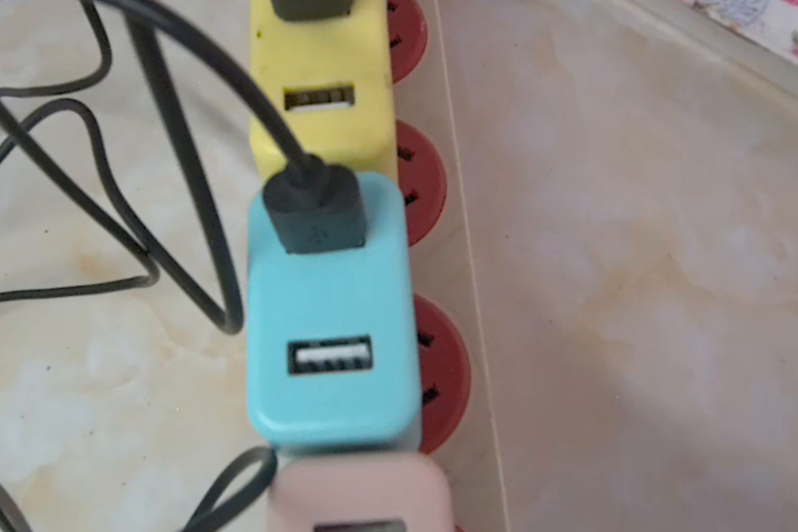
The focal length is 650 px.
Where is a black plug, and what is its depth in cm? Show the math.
Location: (308, 194)
Edges: (267, 213), (362, 197)
Span in pixels = √((362 − 267)² + (213 − 197)²) = 96 px
Physical span ≈ 1.4 cm
Depth = focal length × physical span ÷ span in pixels = 650 × 1.4 ÷ 96 = 9.5 cm
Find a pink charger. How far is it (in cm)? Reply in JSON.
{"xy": [361, 517], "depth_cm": 8.6}
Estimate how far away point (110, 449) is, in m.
0.171
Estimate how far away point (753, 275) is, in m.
0.184
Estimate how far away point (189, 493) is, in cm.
16.7
